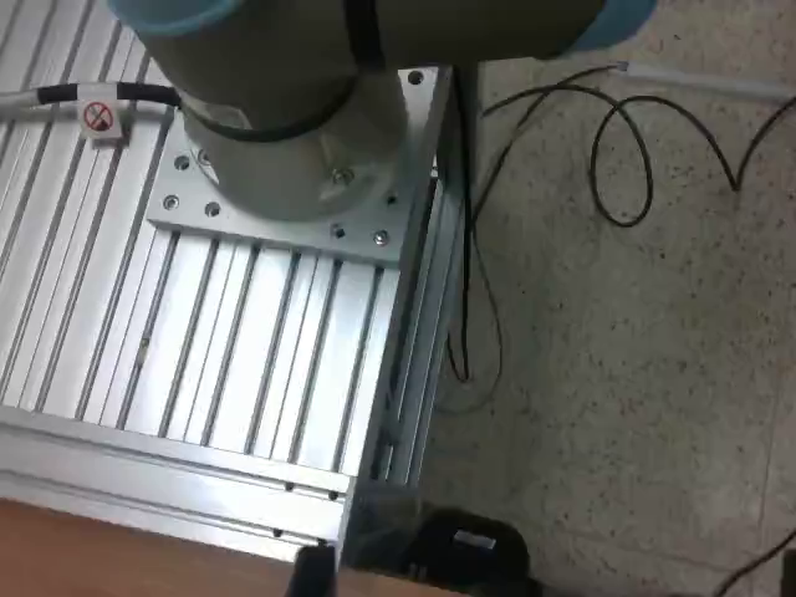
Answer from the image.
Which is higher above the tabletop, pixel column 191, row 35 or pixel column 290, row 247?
pixel column 191, row 35

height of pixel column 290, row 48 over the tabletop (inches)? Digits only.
8.4

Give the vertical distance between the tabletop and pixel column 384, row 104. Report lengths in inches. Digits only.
3.5

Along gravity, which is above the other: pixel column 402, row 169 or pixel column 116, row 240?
pixel column 402, row 169

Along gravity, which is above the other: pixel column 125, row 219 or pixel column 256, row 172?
pixel column 256, row 172

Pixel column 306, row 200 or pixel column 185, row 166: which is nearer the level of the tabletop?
pixel column 185, row 166

